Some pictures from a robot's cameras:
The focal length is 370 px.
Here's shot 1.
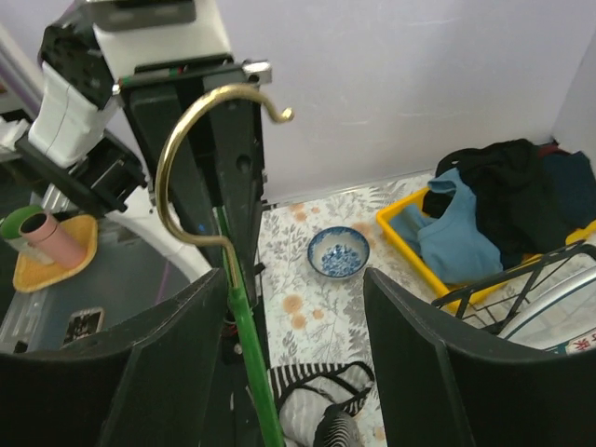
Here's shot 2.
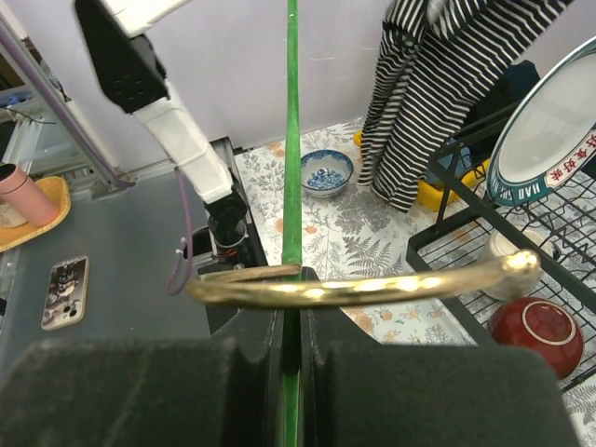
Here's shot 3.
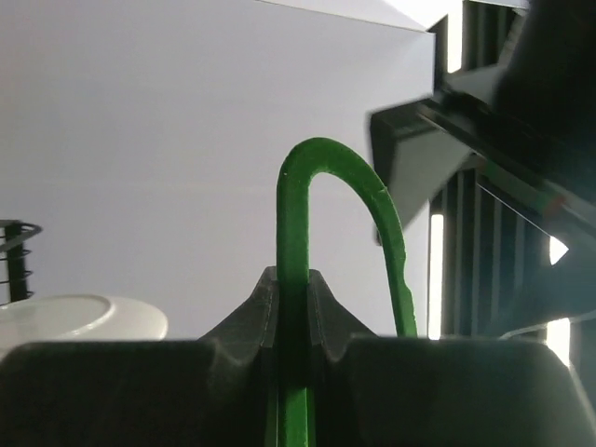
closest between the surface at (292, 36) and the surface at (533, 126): surface at (533, 126)
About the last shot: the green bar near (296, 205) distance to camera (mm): 124
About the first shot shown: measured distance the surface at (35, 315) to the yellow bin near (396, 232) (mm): 802
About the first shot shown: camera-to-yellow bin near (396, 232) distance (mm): 720
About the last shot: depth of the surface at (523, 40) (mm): 131
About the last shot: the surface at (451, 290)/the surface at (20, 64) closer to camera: surface at (20, 64)
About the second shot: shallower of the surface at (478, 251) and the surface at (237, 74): surface at (478, 251)
